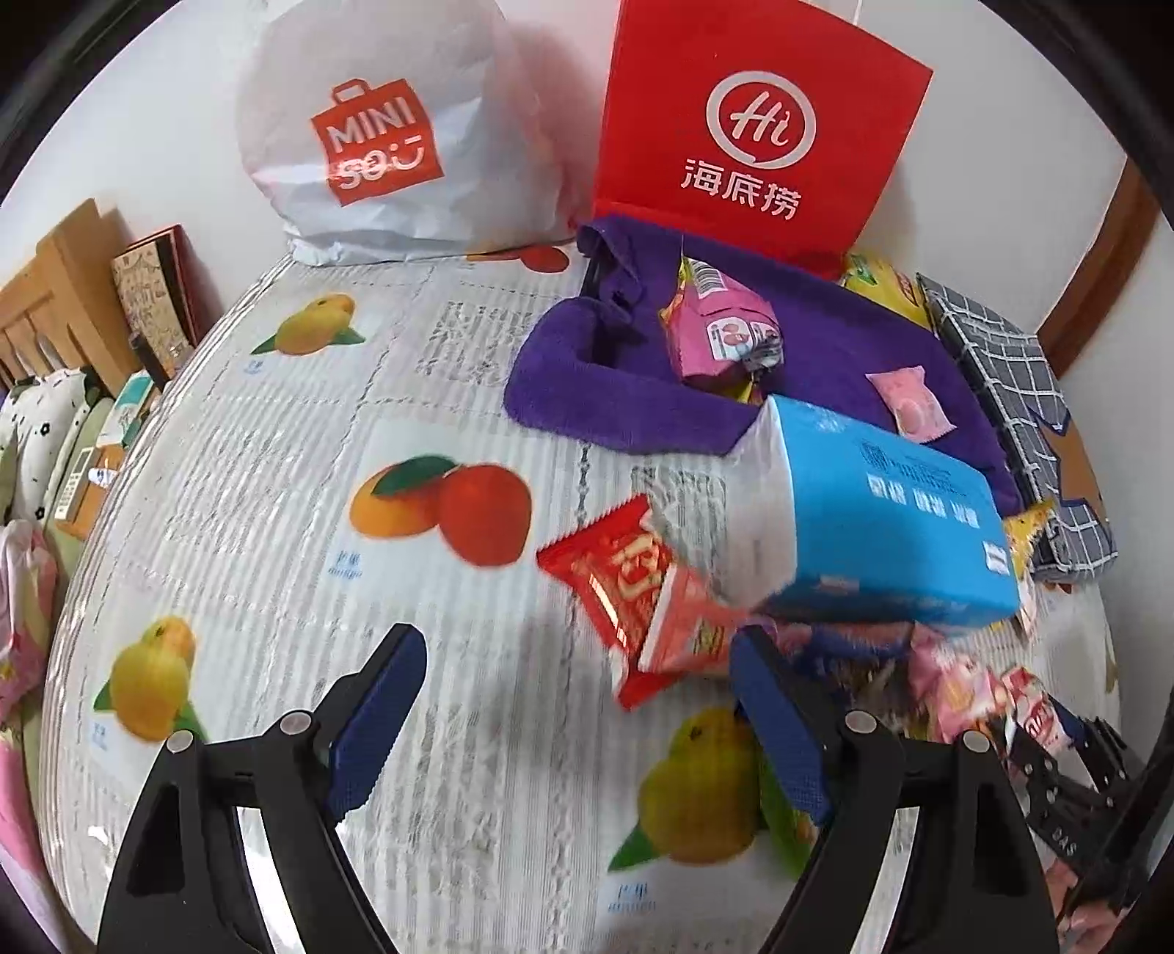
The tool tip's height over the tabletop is 0.04 m.
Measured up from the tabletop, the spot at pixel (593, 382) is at 0.03 m.
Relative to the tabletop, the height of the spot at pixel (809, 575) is 0.05 m.
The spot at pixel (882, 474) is 0.06 m above the tabletop.
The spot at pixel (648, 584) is 0.02 m above the tabletop.
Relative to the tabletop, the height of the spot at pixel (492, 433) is 0.00 m.
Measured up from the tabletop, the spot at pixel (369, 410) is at 0.00 m.
